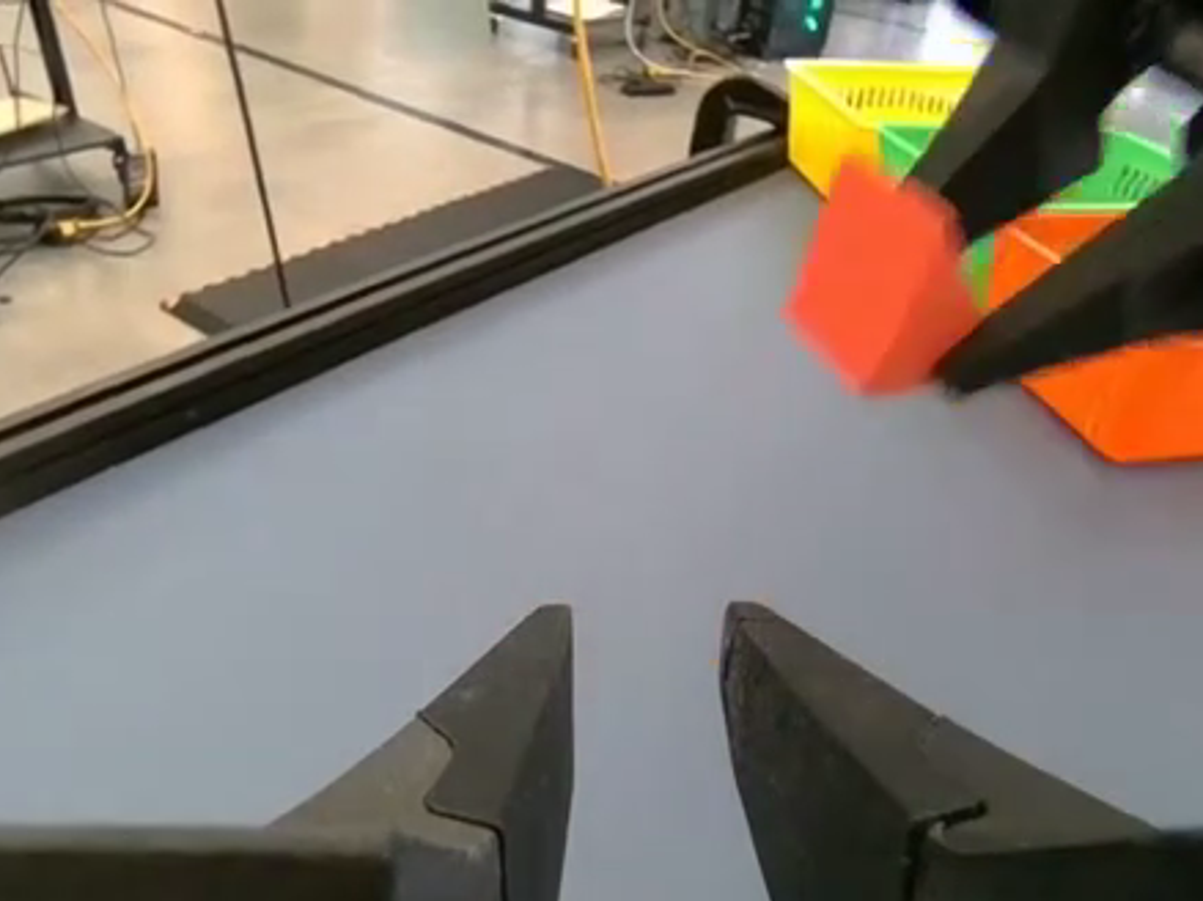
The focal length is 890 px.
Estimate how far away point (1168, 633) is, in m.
0.263
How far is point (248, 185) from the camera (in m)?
2.663
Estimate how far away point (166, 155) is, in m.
2.773
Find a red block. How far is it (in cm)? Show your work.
Location: (880, 306)
Edges: (856, 386), (927, 190)
Size in pixels = √((927 - 856)² + (386 - 190)²) = 208 px
Actual size ≈ 3.9 cm
Depth = focal length · actual size / size in pixels = 890 · 3.9 / 208 = 16.7 cm
